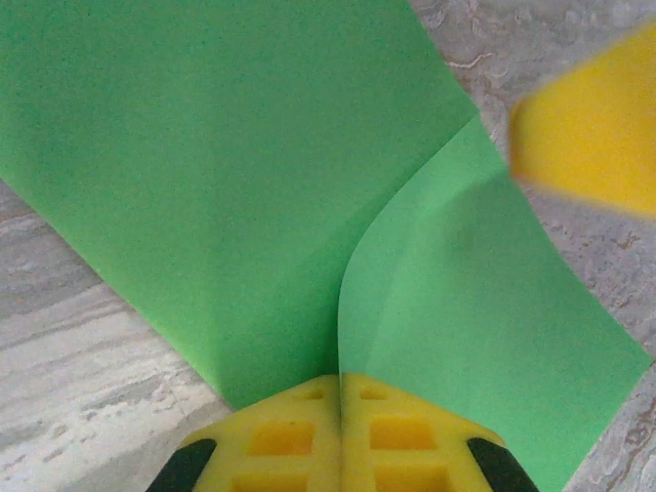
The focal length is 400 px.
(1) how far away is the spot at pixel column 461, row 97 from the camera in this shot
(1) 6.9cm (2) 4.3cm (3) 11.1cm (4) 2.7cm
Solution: 3
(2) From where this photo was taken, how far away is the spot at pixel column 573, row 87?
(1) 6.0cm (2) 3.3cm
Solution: 1
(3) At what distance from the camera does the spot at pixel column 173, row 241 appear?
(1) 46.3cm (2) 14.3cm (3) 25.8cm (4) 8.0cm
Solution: 4
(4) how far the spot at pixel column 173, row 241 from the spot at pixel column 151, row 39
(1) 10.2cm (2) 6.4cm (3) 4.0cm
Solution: 3
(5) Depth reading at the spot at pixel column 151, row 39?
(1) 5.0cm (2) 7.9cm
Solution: 2
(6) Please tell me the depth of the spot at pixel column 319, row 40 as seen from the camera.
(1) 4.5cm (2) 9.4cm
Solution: 2
